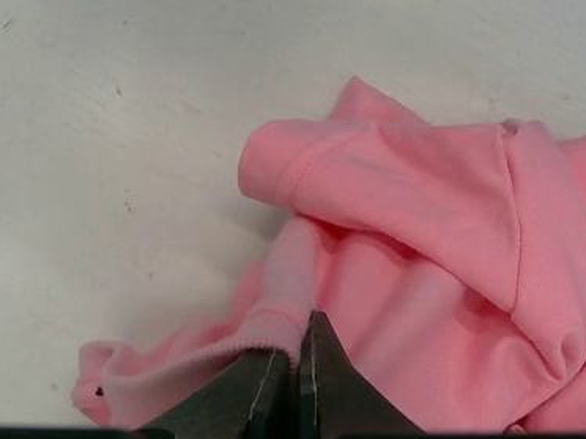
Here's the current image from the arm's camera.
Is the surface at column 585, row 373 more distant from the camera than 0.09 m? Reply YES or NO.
YES
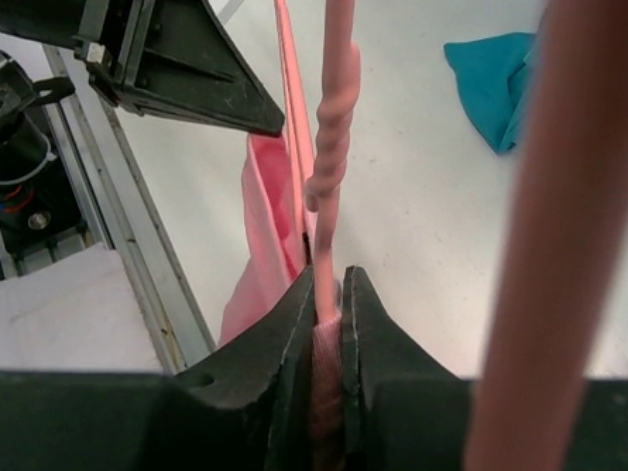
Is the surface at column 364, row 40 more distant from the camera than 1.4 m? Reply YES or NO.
NO
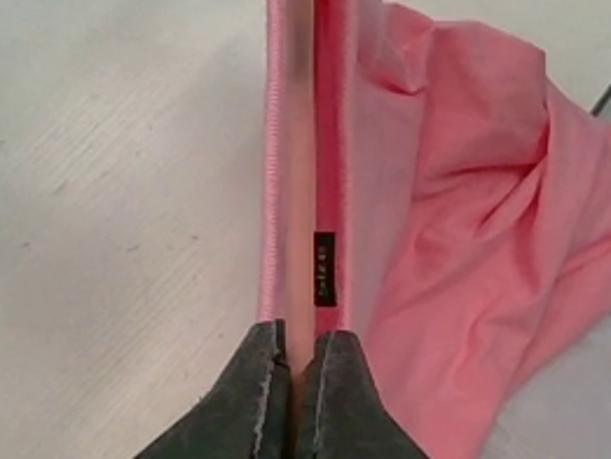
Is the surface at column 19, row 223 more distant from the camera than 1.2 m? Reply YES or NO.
NO
